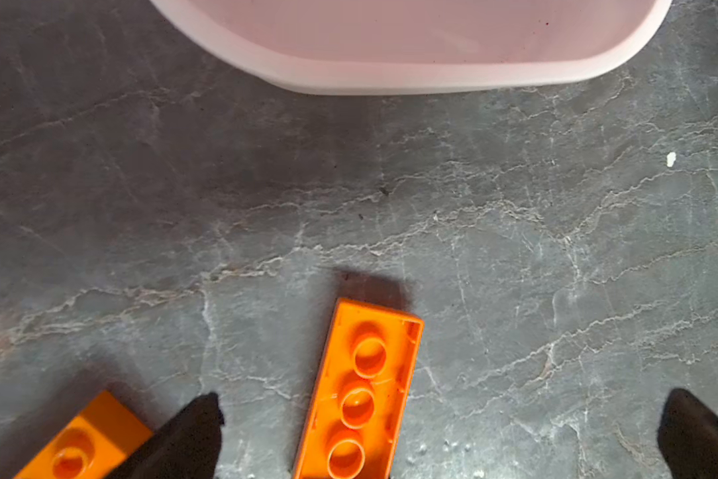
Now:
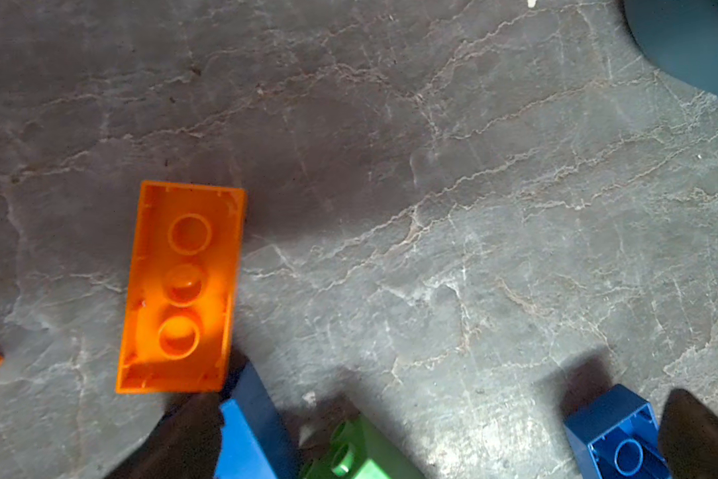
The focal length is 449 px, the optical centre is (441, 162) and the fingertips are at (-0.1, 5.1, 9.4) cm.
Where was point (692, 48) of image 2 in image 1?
out of view
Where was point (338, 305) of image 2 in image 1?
[474, 434]
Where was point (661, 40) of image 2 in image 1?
out of view
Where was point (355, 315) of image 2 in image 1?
[488, 446]
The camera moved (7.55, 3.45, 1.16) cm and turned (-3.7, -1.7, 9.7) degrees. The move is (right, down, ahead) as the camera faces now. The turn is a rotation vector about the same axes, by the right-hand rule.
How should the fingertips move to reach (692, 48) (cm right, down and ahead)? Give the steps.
Match in image 1: out of view, so can't triangulate
Estimated depth ~ 18.5 cm
Right of the camera ~ 10.4 cm
Down from the camera ~ -4.4 cm
From the fingertips = (right, down, depth) - fingertips = (10.4, -4.4, 18.5) - (-0.1, 5.1, 9.4) = (10.5, -9.5, 9.1) cm
Would the fingertips close on that exact spot? no
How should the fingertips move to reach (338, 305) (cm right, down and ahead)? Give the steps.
Match in image 1: (474, 434)
Lens distortion: small
Without the rotation = (474, 434) rotated by (3.7, 1.7, -9.7) degrees = (528, 387)
Disparity in x = 528 - 338 = 190 px
Pixels from centre = 528 - 441 = 87 px
Depth = (focal length * move right - pixels from centre * move ahead) / disparity = (449 * 7.55 - 87 * 1.16) / 190 = (3389.95 - 100.92) / 190 = 3289.03 / 190 = 17.3 cm
Right of the camera ~ -3.9 cm
Down from the camera ~ 5.2 cm
From the fingertips = (right, down, depth) - fingertips = (-3.9, 5.2, 17.3) - (-0.1, 5.1, 9.4) = (-3.8, 0.1, 7.9) cm
Would the fingertips close on that exact spot? no
